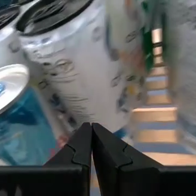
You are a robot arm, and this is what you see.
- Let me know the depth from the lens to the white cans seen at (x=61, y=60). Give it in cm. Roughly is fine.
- 10 cm.
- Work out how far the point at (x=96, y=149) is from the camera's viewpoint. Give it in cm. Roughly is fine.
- I'd estimate 9 cm.
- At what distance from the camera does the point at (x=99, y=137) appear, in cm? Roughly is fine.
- The depth is 8 cm.
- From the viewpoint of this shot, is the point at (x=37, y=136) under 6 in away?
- Yep.
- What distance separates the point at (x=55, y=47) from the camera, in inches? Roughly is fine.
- The camera is 4 in from the point at (x=55, y=47).
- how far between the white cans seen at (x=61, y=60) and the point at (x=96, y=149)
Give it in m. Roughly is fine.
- Around 0.05 m.
